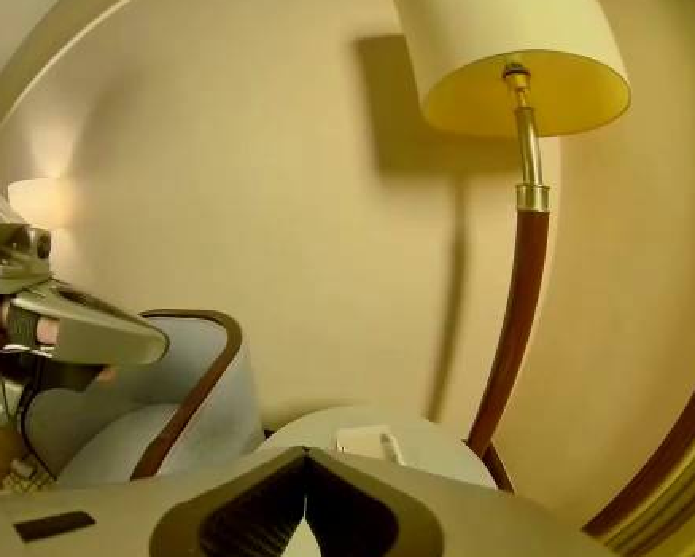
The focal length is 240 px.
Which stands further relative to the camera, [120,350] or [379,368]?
[379,368]

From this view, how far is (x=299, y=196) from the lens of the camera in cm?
68.7

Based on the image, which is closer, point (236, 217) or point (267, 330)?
point (236, 217)

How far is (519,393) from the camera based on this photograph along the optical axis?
801mm

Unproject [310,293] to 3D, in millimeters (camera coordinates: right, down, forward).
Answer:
(-115, 47, 757)

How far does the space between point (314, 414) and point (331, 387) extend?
0.351 metres

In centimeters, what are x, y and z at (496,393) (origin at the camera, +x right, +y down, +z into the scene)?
(37.4, 26.0, 50.6)

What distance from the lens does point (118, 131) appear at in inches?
24.12

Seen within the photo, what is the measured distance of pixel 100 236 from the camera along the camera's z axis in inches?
27.89

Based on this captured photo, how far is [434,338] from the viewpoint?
0.787 m

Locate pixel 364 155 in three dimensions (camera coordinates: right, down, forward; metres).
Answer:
(0.055, -0.343, 0.660)

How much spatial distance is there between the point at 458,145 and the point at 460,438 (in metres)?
1.114

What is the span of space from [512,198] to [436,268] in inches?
12.59

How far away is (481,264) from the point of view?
2.382 ft

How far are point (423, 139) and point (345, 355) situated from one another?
27.97 inches

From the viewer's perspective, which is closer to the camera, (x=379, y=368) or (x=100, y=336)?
(x=100, y=336)

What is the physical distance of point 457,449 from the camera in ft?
1.356

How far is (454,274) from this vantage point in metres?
0.735

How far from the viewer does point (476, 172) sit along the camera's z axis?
0.663m

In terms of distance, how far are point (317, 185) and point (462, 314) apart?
23.50 inches

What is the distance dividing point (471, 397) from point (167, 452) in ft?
3.299
